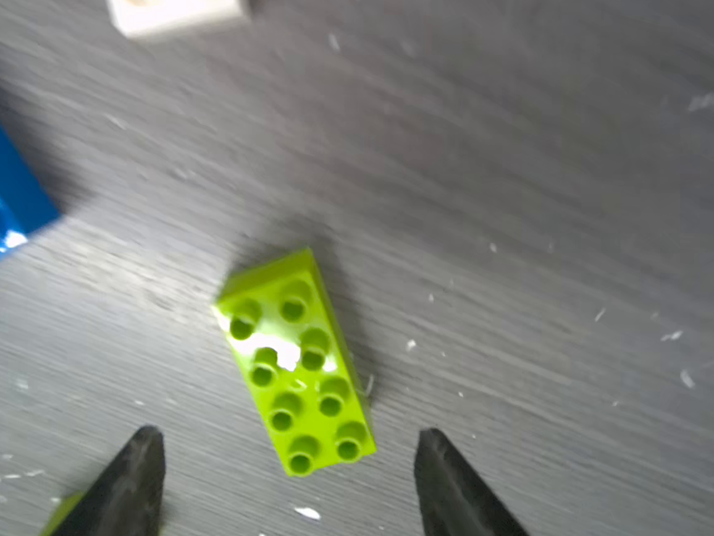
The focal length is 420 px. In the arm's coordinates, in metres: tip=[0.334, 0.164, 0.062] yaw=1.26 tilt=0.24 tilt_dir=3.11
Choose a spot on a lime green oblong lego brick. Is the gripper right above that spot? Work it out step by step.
Lime green oblong lego brick: at (277, 318)
Where the gripper would land: (335, 367)
Gap right in the picture ≈ -0.018 m
Gap up in the picture ≈ 0.014 m
Picture right, in the arm's axes = (cos(yaw), sin(yaw)) = (cos(1.26), sin(1.26)) = (0.306, 0.952)
Picture up, in the arm's axes = (-sin(yaw), cos(yaw)) = (-0.952, 0.306)
Move = gap right * picture right + gap up * picture up = -0.018 * (0.306, 0.952) + 0.014 * (-0.952, 0.306) = (-0.019, -0.013) m
Goal = tip + move = (0.334, 0.164) + (-0.019, -0.013) = (0.315, 0.151) m
Length of the move = sqrt((-0.019)^2 + (-0.013)^2) = 0.023 m
Lined up (within 0.02 m)? 0.023 >= 0.02, so no
